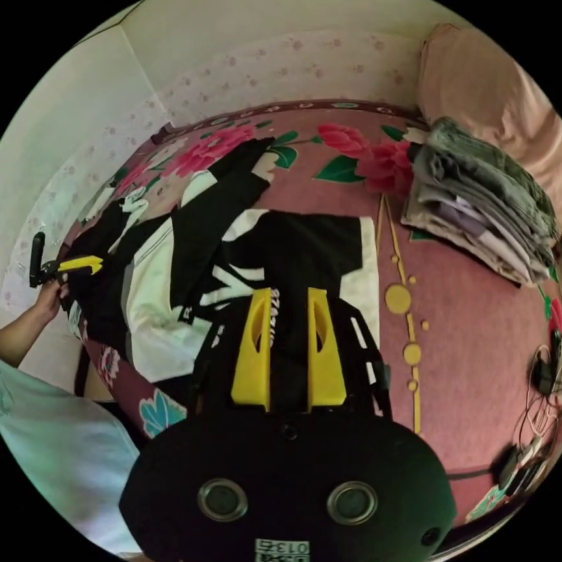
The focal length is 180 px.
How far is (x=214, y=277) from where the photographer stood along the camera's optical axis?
0.357 m

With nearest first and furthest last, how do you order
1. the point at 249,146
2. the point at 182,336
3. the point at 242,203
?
the point at 182,336 → the point at 242,203 → the point at 249,146

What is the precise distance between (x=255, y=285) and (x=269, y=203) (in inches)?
10.31

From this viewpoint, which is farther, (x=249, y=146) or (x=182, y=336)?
(x=249, y=146)

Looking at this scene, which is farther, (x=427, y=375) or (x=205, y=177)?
(x=205, y=177)

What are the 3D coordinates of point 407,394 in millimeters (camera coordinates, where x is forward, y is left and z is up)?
(213, -202, -180)

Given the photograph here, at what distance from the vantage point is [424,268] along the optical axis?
0.987ft

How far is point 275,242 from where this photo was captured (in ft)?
1.169

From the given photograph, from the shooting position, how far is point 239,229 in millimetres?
410

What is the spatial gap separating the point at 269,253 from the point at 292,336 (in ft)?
0.537

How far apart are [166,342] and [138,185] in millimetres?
1243

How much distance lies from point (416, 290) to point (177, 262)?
1.667ft

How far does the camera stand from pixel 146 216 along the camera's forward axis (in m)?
0.641

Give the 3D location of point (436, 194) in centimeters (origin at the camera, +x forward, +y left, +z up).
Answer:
(25.7, -30.3, 17.6)

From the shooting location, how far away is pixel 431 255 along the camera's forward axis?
31.0 centimetres

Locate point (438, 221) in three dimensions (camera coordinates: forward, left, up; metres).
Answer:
(0.280, -0.324, 0.129)

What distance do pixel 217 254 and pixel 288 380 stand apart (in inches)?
11.34

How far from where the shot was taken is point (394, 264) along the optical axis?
0.321 m

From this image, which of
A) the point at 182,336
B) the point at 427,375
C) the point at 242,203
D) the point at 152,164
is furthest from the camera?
the point at 152,164

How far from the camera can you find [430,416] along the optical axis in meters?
0.182

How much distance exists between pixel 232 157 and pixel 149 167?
1.011 metres

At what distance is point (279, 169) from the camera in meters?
0.554

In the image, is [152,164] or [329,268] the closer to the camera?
[329,268]
